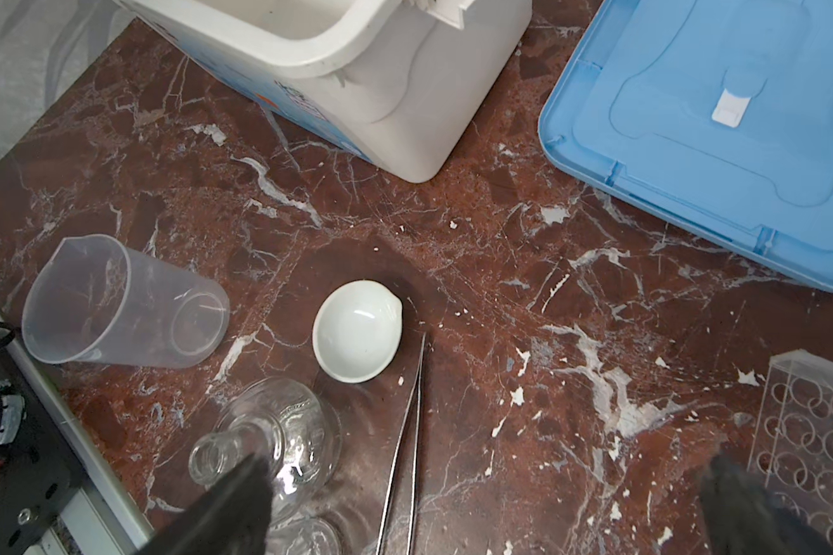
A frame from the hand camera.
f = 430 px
Swiping the blue lid away from the gripper: left or right, from the camera's view? -> right
To line up the gripper with the blue lid, which way, right or left, should the blue lid be moved in the camera's view? -> left
